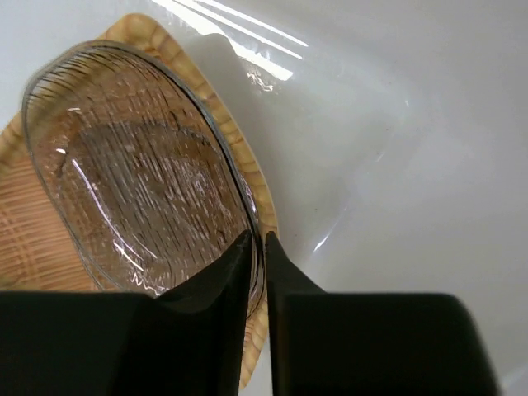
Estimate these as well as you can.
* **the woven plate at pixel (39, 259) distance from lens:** 220mm
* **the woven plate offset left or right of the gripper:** Left 154mm
